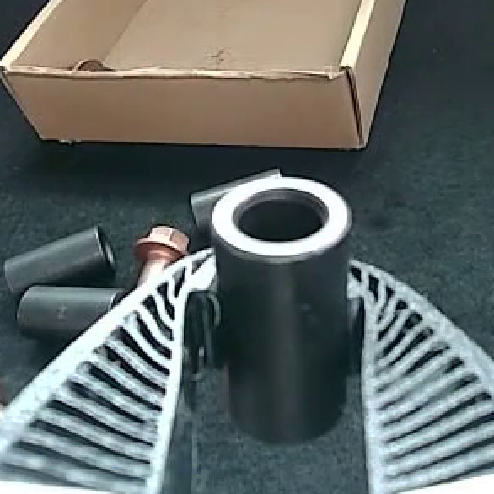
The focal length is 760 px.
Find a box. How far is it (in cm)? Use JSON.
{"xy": [231, 19], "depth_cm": 37.7}
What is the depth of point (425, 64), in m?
0.33
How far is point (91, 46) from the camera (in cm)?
36.1
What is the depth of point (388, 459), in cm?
8.5
